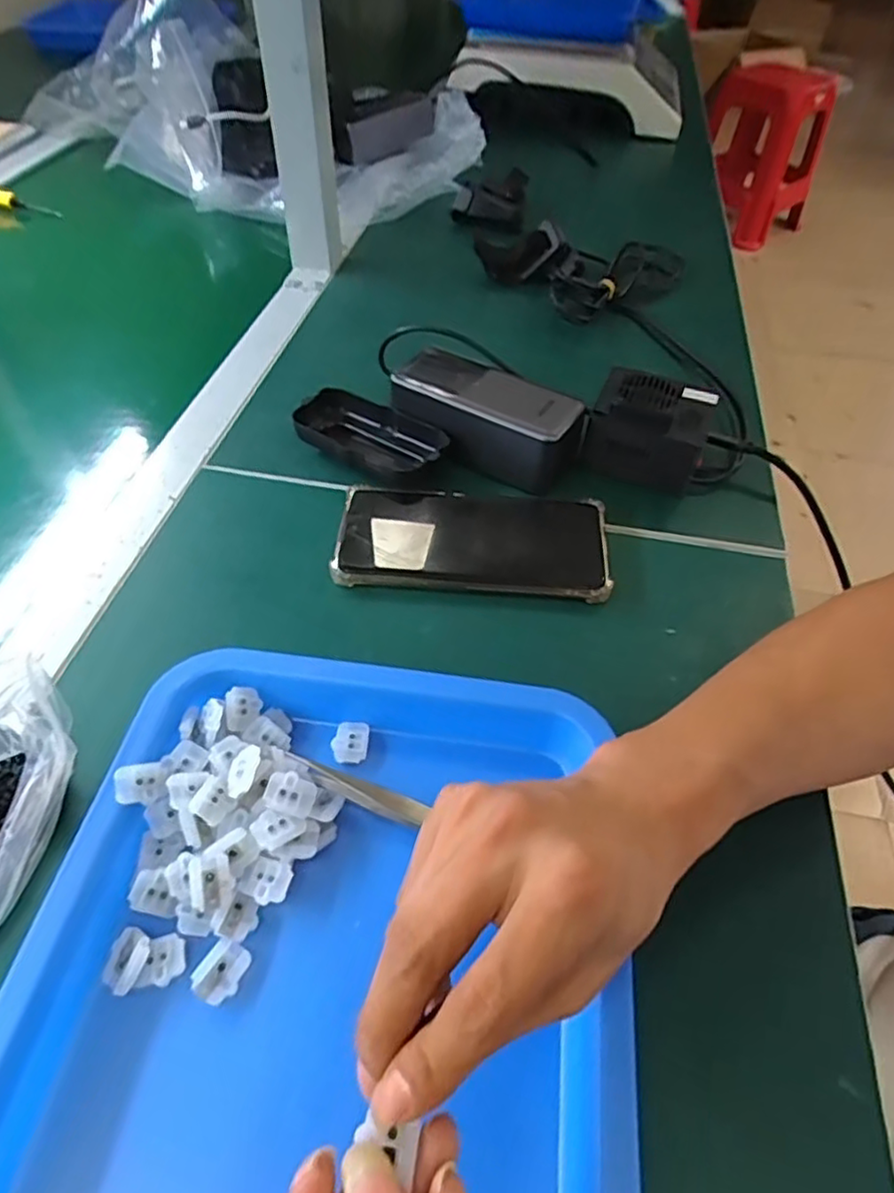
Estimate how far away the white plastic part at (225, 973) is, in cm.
26.5
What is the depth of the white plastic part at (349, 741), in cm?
33.1
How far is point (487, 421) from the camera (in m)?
0.444
